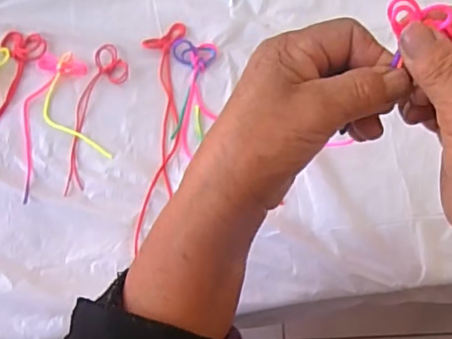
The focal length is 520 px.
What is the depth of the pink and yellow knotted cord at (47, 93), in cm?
43.0
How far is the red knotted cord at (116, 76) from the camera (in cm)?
43.1
